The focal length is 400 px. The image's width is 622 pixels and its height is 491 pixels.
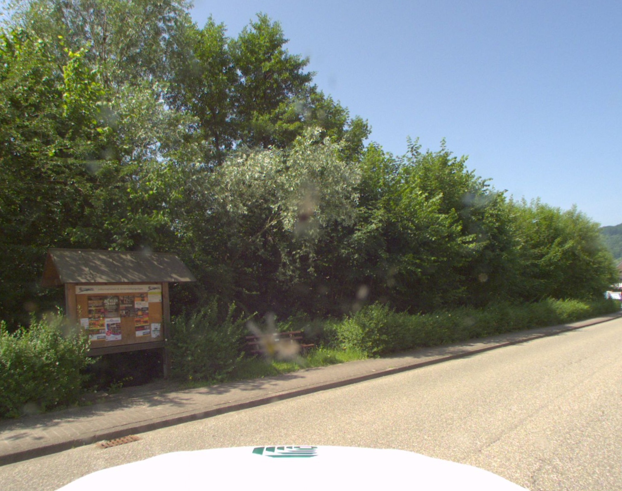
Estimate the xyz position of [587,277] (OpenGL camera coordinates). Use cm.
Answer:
(2514, -314, -3873)

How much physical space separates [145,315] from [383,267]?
9.14m

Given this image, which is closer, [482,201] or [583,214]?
[482,201]

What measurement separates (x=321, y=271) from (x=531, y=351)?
7.37m

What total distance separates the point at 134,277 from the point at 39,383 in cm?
242

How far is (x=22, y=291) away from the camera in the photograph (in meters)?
7.54

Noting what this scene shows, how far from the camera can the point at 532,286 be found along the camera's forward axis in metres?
27.9

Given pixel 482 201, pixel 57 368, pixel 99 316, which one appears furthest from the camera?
pixel 482 201

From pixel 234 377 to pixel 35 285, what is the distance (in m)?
4.32

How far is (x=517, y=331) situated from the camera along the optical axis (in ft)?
68.6

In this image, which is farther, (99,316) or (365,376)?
(365,376)

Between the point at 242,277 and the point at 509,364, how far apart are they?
8.24 meters

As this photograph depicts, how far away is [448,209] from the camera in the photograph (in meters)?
18.0

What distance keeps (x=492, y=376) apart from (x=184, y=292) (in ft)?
28.8

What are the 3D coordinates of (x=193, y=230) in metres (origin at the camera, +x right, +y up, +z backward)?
(-3.72, 0.46, -12.37)

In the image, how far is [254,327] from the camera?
11.4 m

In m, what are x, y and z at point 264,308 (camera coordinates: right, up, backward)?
(-1.68, -2.20, -13.72)

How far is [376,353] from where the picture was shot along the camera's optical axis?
1142cm

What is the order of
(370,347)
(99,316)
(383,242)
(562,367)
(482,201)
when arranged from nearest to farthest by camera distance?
(99,316) < (562,367) < (370,347) < (383,242) < (482,201)

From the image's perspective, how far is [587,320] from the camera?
31800 mm

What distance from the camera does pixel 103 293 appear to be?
7.34 m

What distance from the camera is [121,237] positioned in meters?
8.13

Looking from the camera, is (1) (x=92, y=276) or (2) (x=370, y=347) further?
(2) (x=370, y=347)
